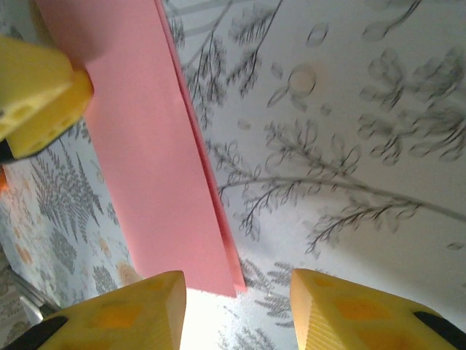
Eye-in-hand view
Which side would I find the pink paper at (153, 158) on relative to my fingers, left or right? Use a full sentence.
Compared with the jaws, the pink paper at (153, 158) is off to the left.
Along the gripper's pointing direction, would the pink paper at (153, 158) lie beyond a 3.2 centimeters advance? Answer yes or no.
Yes.
